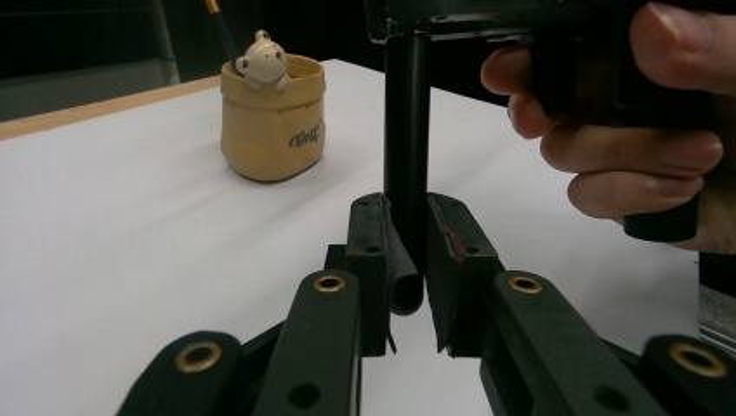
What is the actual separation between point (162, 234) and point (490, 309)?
22.9cm

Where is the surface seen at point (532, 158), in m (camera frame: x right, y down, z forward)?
(0.159, -0.049, 0.366)

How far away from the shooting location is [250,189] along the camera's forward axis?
0.287 m

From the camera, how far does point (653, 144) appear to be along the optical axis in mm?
131

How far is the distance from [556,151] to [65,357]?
0.233 m

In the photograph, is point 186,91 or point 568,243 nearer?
point 568,243

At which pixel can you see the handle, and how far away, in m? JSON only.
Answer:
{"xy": [405, 130], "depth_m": 0.088}

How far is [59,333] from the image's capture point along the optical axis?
0.581ft

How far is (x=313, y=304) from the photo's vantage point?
0.206 feet

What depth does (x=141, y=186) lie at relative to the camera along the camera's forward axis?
281 millimetres

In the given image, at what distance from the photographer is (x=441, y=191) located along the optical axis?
304 mm

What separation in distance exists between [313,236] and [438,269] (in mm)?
171

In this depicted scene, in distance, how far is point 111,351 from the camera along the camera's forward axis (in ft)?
0.565

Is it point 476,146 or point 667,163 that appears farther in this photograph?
point 476,146

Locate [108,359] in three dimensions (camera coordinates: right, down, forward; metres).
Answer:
(-0.117, 0.068, 0.169)

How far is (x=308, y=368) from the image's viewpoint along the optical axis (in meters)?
0.049

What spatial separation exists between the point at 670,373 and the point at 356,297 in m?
0.046

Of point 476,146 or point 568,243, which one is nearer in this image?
point 568,243
